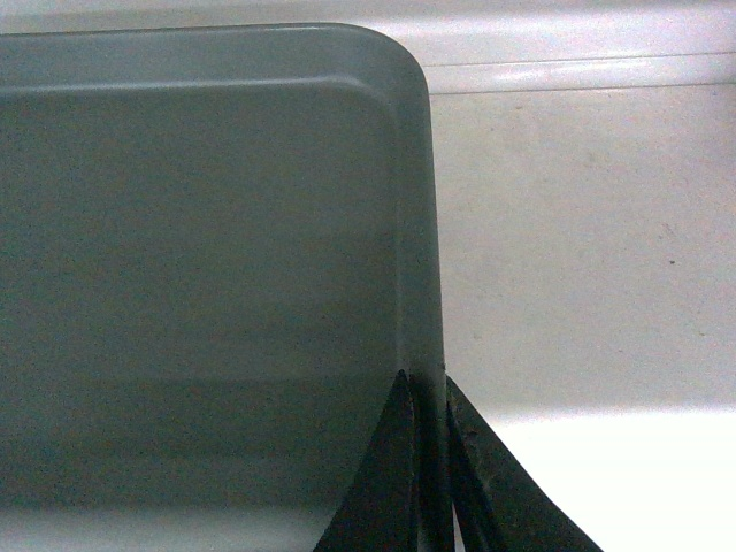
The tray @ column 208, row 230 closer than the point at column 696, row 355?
Yes
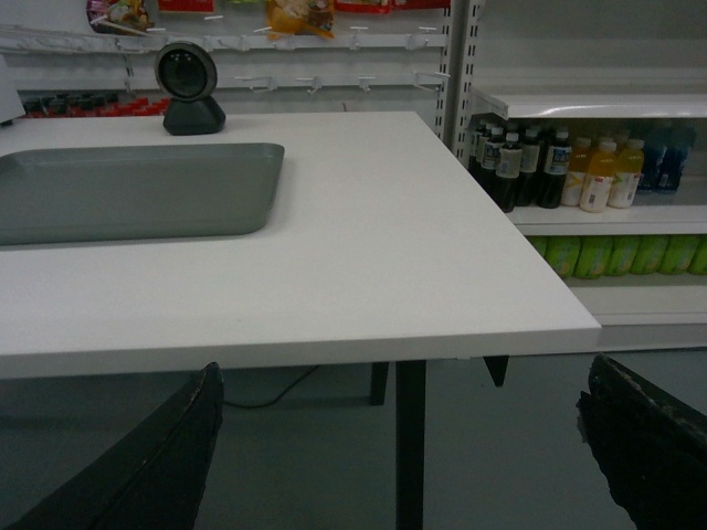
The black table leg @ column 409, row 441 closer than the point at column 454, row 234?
No
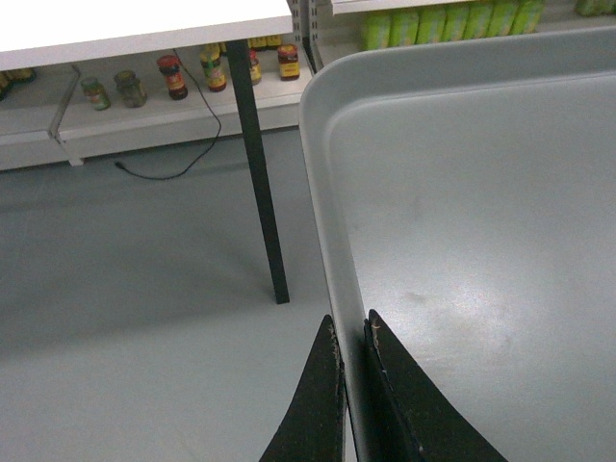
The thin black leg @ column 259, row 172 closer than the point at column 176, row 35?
No
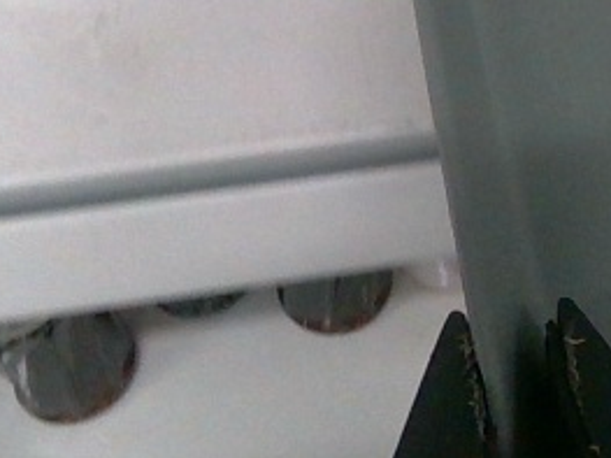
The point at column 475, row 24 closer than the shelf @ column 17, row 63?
Yes
